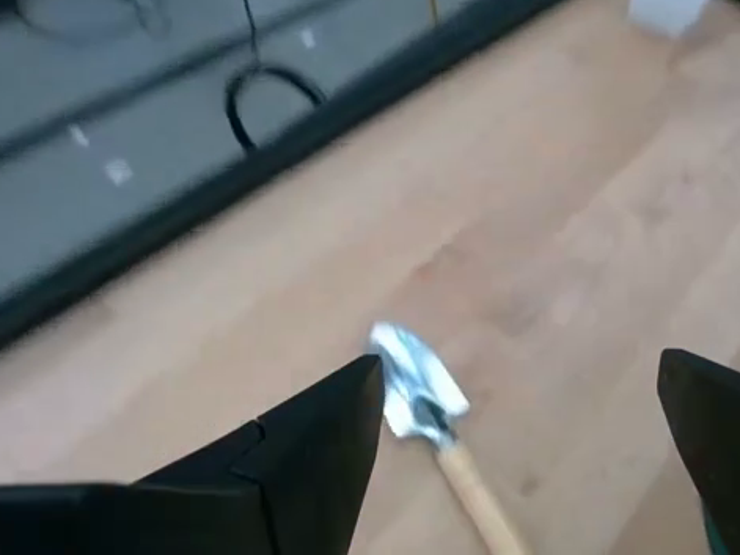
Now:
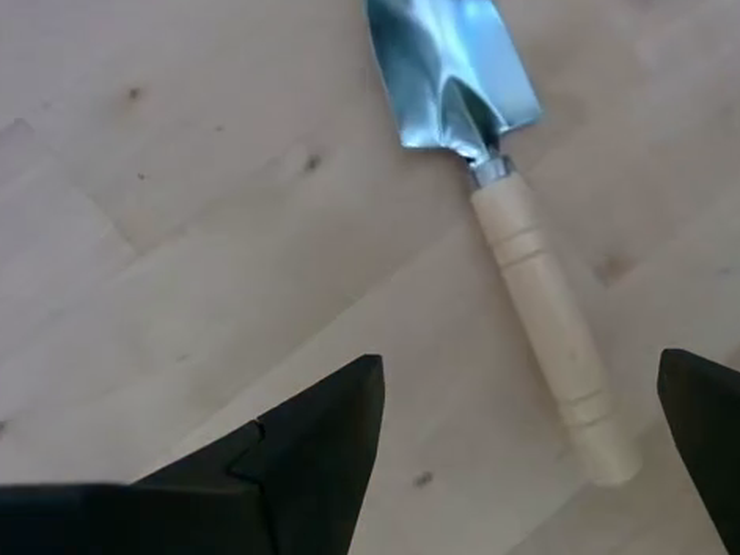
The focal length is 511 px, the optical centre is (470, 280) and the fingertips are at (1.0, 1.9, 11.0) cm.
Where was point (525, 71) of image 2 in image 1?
[458, 386]
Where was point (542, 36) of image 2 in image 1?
[465, 365]
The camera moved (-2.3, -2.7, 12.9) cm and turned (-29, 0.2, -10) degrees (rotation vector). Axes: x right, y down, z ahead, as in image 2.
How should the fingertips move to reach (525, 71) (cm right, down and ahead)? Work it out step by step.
Match in image 1: (458, 386)
Lens distortion: small
With the camera's turn undone = (458, 386) rotated by (29, -0.2, 10) degrees = (461, 118)
Shift in x = 461 - 525 = -64 px
Pixels from centre = 461 - 470 = -9 px
Depth = (focal length * move right - pixels from centre * move ahead) / shift = (511 * (-2.3) - (-9) * 12.9) / (-64) = (-1175.3 - (-116.1)) / (-64) = -1059.2 / (-64) = 16.6 cm
Right of the camera = (x - centre x) * depth / focal length = (525 - 470) * 16.6 / 511 = 1.8 cm
Down from the camera = (y - centre y) * depth / focal length = (71 - 280) * 16.6 / 511 = -6.8 cm
Offset = (right, down, depth) - fingertips = (1.8, -6.8, 16.6) - (1.0, 1.9, 11.0) = (0.8, -8.7, 5.6) cm
Would the fingertips close on that exact spot? no
